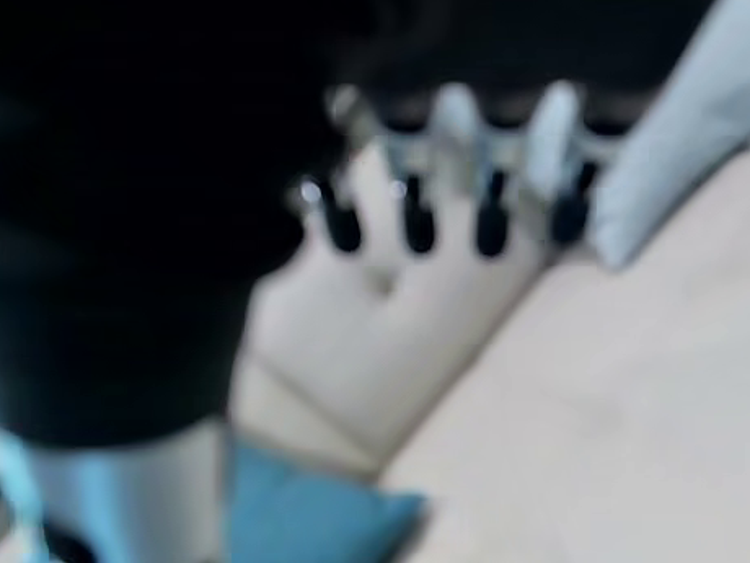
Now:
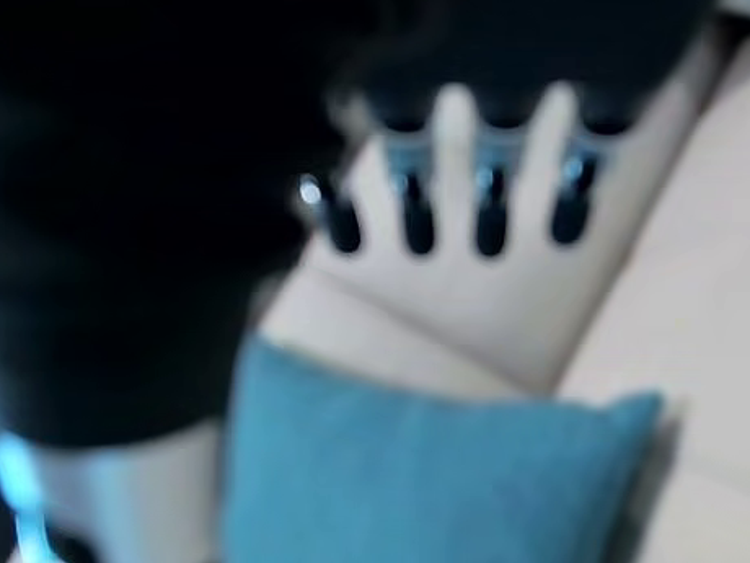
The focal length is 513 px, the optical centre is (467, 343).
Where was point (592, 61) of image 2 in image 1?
on the gripper
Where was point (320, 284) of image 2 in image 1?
hidden
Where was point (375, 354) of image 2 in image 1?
[251, 408]
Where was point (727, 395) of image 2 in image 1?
[464, 516]
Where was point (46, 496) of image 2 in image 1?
on the gripper
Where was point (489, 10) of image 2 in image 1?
on the gripper
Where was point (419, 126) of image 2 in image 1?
on the gripper
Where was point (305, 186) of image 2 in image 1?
on the gripper
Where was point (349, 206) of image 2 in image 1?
on the gripper
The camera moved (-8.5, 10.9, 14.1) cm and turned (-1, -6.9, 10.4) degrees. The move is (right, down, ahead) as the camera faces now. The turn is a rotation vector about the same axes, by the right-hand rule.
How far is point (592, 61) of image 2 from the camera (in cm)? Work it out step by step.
Same point in image 1: it moves with the camera, so can't triangulate
Depth by eye ≈ 7.8 cm
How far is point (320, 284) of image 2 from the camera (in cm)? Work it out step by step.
Same point in image 1: hidden, so can't triangulate
Depth by eye ≈ 63.4 cm
